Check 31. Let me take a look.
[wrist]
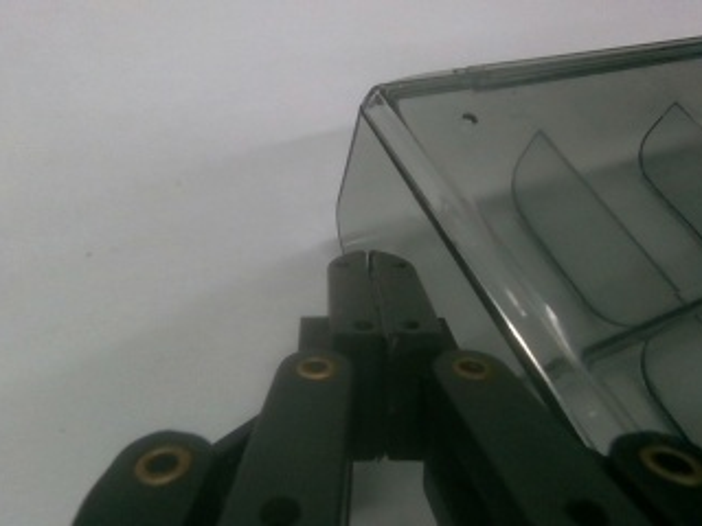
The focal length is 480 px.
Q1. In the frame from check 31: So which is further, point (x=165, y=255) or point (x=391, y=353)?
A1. point (x=165, y=255)

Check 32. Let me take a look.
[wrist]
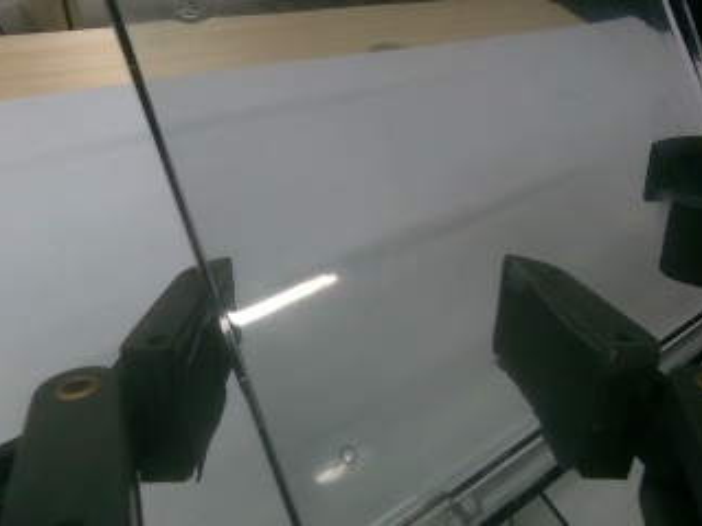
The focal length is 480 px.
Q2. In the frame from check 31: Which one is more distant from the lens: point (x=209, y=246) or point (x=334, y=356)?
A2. point (x=209, y=246)

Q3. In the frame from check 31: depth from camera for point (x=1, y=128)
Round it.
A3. 13cm

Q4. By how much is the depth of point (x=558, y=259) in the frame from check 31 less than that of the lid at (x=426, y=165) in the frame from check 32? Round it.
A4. 10cm

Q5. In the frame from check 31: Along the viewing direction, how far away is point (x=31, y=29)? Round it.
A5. 16cm

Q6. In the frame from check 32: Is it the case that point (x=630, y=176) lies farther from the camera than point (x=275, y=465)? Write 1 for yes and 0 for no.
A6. 1

